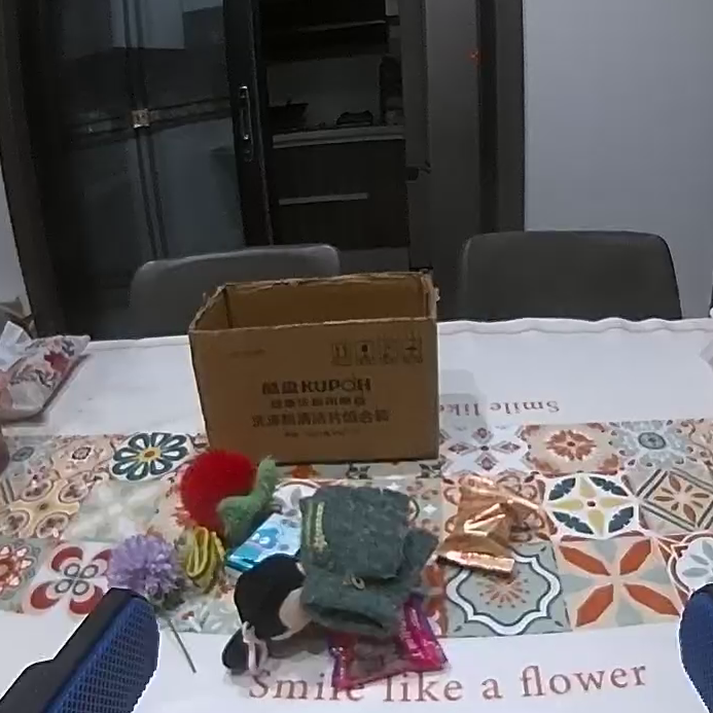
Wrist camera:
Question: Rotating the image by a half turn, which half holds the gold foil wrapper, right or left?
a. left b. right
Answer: a. left

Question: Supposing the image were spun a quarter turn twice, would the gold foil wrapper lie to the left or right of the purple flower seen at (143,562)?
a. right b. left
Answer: b. left

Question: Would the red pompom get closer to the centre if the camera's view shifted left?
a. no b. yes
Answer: b. yes

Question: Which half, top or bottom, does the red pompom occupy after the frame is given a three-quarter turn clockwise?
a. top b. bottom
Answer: b. bottom

